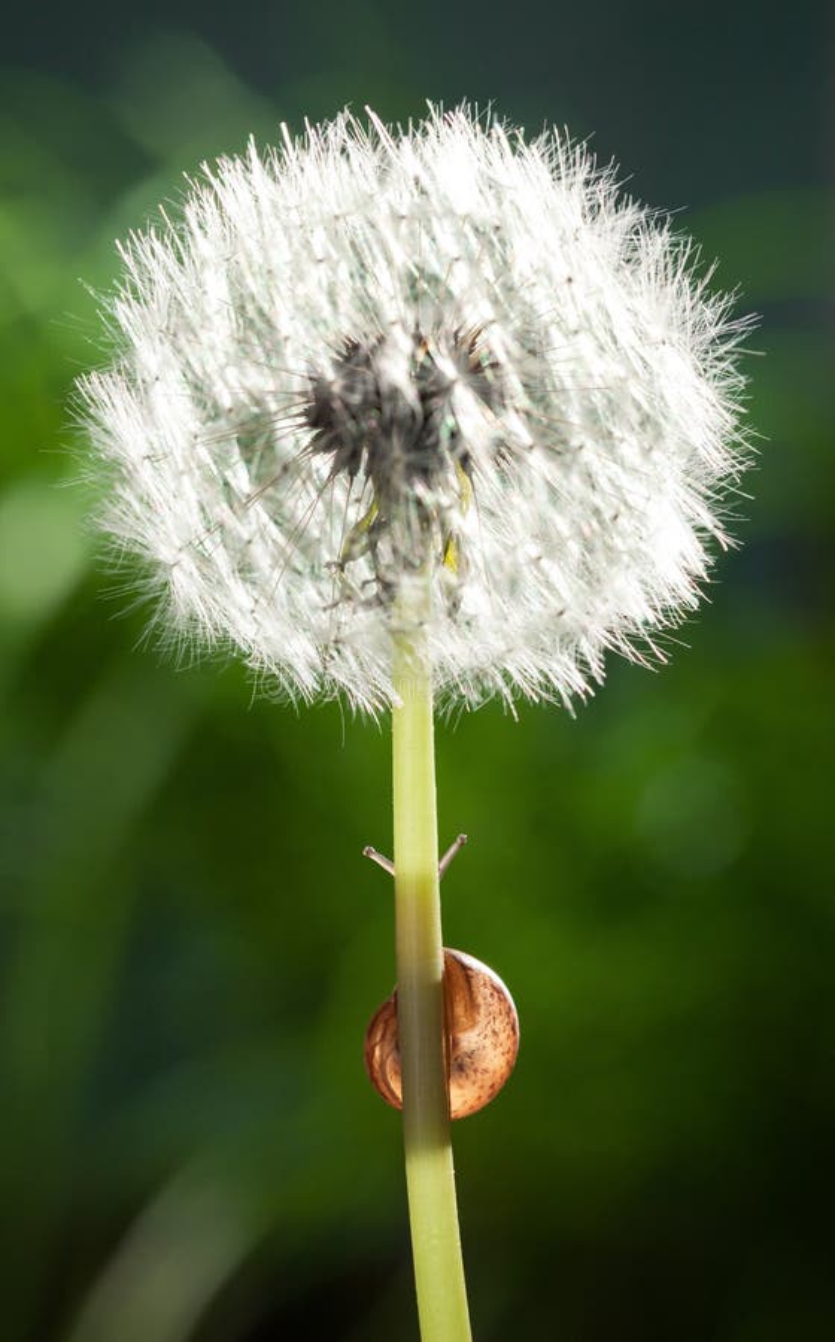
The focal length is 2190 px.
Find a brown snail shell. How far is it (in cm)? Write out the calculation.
Pixel: (464, 1038)
Endpoints: (377, 1090), (512, 998)
Size in pixels = sqrt((512 - 377)**2 + (1090 - 998)**2) = 163 px
Actual size ~ 1.1 cm
Distance from the camera = focal length * actual size / size in pixels = 2190 * 1.1 / 163 = 14.8 cm
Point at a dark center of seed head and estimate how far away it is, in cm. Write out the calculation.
Pixel: (397, 412)
Endpoints: (312, 451), (494, 363)
Size in pixels = sqrt((494 - 312)**2 + (451 - 363)**2) = 202 px
Actual size ~ 1.4 cm
Distance from the camera = focal length * actual size / size in pixels = 2190 * 1.4 / 202 = 15.2 cm
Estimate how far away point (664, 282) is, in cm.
16.8
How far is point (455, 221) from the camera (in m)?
0.157
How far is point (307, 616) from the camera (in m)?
0.159
